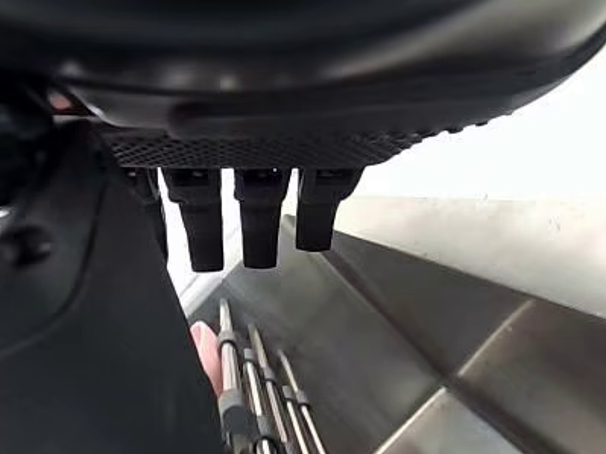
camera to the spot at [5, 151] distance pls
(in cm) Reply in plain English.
Relative to the camera, the spot at [5, 151] sits at a depth of 4.8 cm.

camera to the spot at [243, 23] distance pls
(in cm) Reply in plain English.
Relative to the camera, the spot at [243, 23] sits at a depth of 4.8 cm.

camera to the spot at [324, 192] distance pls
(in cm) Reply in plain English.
Relative to the camera, the spot at [324, 192] sits at a depth of 14.1 cm.

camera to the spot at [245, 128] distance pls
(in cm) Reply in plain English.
Relative to the camera, the spot at [245, 128] sits at a depth of 6.6 cm.

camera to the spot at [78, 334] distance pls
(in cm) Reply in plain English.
Relative to the camera, the spot at [78, 334] sits at a depth of 5.0 cm.

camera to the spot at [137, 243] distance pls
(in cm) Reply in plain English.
Relative to the camera, the spot at [137, 243] sits at a depth of 5.9 cm.

